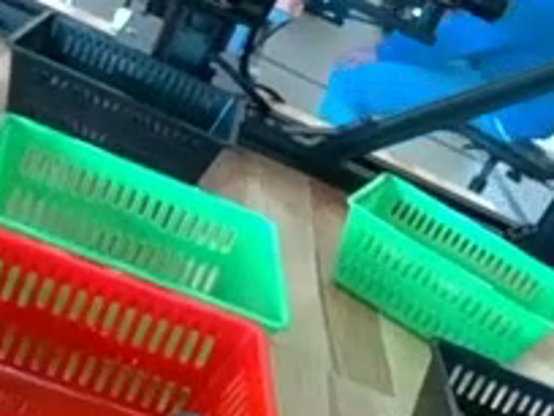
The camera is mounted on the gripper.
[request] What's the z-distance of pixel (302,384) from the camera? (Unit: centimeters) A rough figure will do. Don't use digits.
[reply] Forty-seven centimetres
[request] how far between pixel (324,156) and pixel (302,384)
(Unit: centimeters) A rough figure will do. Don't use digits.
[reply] Thirty-five centimetres
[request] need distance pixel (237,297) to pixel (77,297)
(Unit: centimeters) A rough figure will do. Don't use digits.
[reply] Thirteen centimetres
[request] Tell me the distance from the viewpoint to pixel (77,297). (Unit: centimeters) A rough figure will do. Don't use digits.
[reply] Thirty-six centimetres
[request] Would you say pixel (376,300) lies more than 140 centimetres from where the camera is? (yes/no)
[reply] No
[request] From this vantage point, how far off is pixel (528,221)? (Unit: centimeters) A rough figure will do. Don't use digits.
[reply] Eighty-nine centimetres
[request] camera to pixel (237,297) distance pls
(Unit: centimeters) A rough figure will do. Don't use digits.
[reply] Forty-seven centimetres
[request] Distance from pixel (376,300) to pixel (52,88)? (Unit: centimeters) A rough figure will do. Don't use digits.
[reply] Twenty-five centimetres
